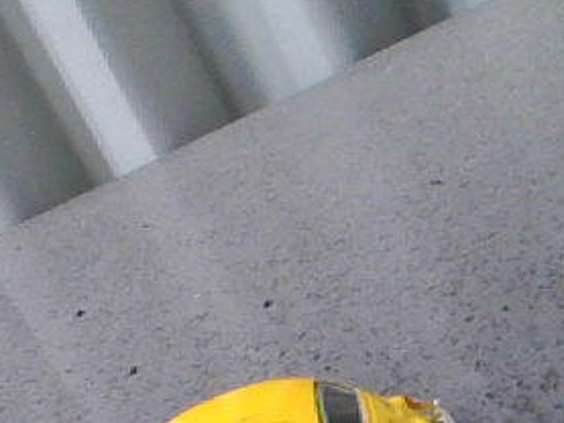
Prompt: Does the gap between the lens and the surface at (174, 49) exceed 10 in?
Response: Yes

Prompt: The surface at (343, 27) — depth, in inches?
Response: 25.6 in

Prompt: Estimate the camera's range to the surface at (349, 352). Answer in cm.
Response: 33.3 cm

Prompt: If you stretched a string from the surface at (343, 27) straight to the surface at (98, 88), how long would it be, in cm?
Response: 16.2 cm

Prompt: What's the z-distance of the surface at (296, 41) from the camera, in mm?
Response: 654 mm

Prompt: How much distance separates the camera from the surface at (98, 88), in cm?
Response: 64.8 cm

